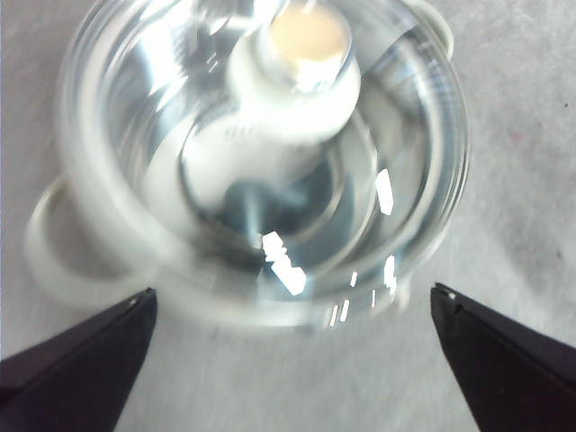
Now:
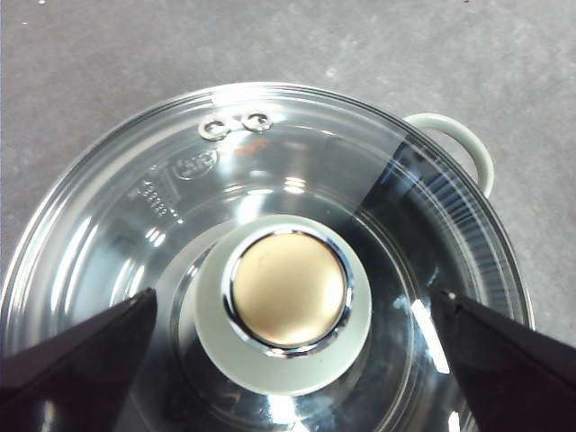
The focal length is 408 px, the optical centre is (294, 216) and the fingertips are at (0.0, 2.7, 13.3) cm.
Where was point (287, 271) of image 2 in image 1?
[308, 23]
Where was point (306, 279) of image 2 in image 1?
[321, 28]
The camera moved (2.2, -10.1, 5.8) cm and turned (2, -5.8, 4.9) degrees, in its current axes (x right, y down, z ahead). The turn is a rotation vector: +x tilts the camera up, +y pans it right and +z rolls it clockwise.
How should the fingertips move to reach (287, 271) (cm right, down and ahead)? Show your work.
Same point in image 1: (308, 23)
Lens distortion: small
Corrected for the turn = (308, 23) rotated by (-2, 5.8, -4.9) degrees = (333, 37)
Shift in y = 37 - 271 = -234 px
Pixels from centre = 37 - 216 = -179 px
Depth = (focal length * move down - pixels from centre * move ahead) / shift = (408 * (-10.1) - (-179) * 5.8) / (-234) = (-4120.8 - (-1038.2)) / (-234) = -3082.6 / (-234) = 13.2 cm
Right of the camera = (x - centre x) * depth / focal length = (287 - 294) * 13.2 / 408 = -0.2 cm
Down from the camera = (y - centre y) * depth / focal length = (271 - 216) * 13.2 / 408 = 1.8 cm
From the fingertips = (right, down, depth) - fingertips = (-0.2, 1.8, 13.2) - (0.0, 2.7, 13.3) = (-0.2, -0.9, -0.1) cm
Is that point where the fingertips would close? yes
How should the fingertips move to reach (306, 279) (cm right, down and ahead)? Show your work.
Same point in image 1: (321, 28)
Lens distortion: small
Corrected for the turn = (321, 28) rotated by (-2, 5.8, -4.9) degrees = (347, 40)
Shift in y = 40 - 279 = -239 px
Pixels from centre = 40 - 216 = -176 px
Depth = (focal length * move down - pixels from centre * move ahead) / shift = (408 * (-10.1) - (-176) * 5.8) / (-239) = (-4120.8 - (-1020.8)) / (-239) = -3100 / (-239) = 13.0 cm
Right of the camera = (x - centre x) * depth / focal length = (306 - 294) * 13.0 / 408 = 0.4 cm
Down from the camera = (y - centre y) * depth / focal length = (279 - 216) * 13.0 / 408 = 2.0 cm
From the fingertips = (right, down, depth) - fingertips = (0.4, 2.0, 13.0) - (0.0, 2.7, 13.3) = (0.4, -0.7, -0.3) cm
Is that point where the fingertips would close? yes
